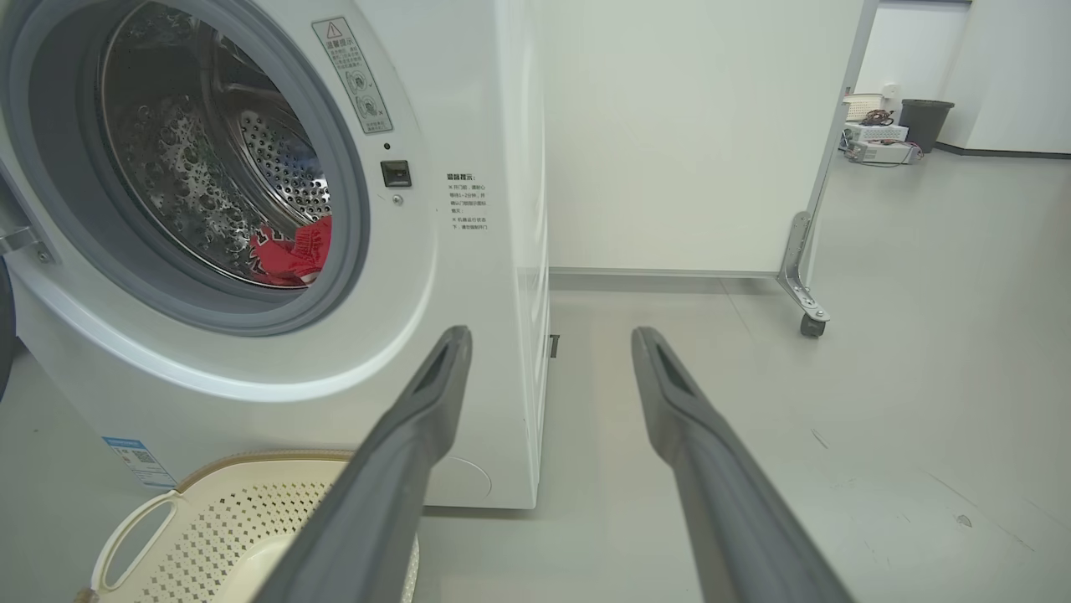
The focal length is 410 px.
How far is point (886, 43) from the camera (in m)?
2.17
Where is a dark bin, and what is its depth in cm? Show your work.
Location: (924, 125)
Edges: (901, 112), (939, 129)
Size in the image = √((939 − 901)² + (129 − 112)²) = 42 px
Physical size ≈ 22.2 cm
Distance = focal length × physical size ÷ size in the image = 410 × 22.2 ÷ 42 = 216.7 cm
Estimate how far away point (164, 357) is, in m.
0.44
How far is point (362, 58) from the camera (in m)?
0.28
